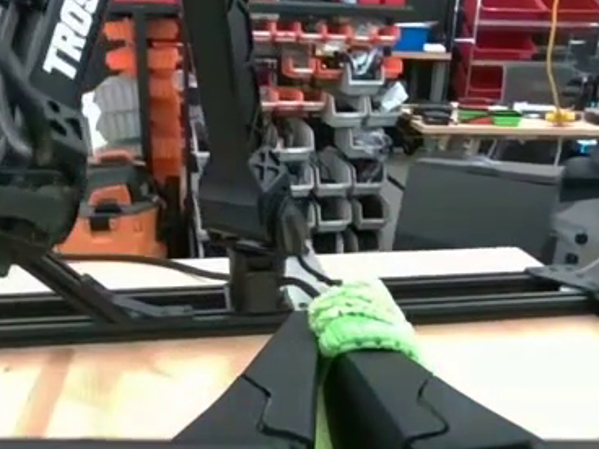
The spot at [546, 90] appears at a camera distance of 2.686 m.
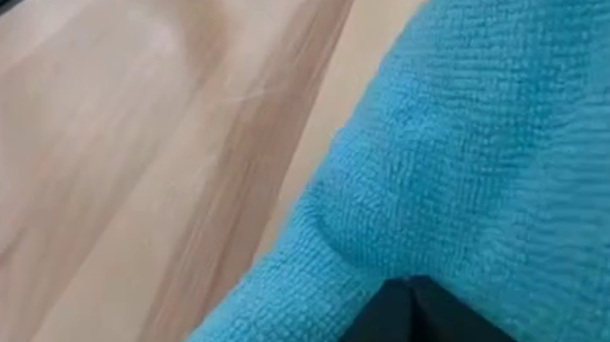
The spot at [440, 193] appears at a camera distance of 0.105 m.
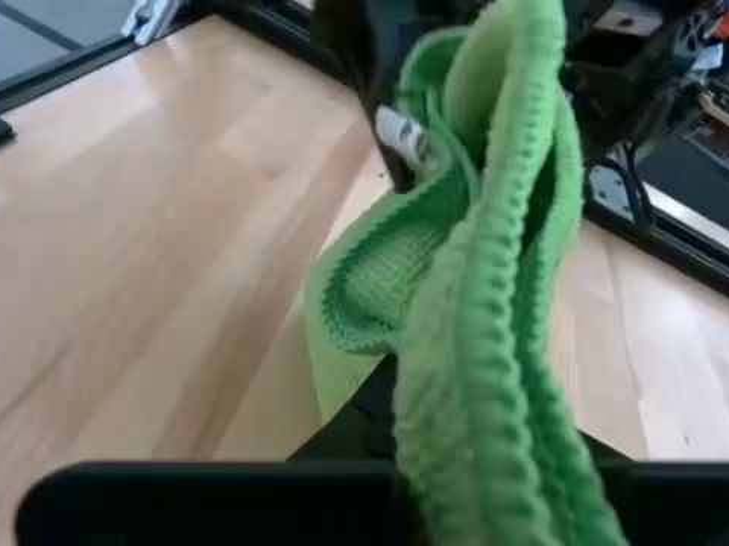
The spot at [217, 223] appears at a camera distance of 0.276 m.
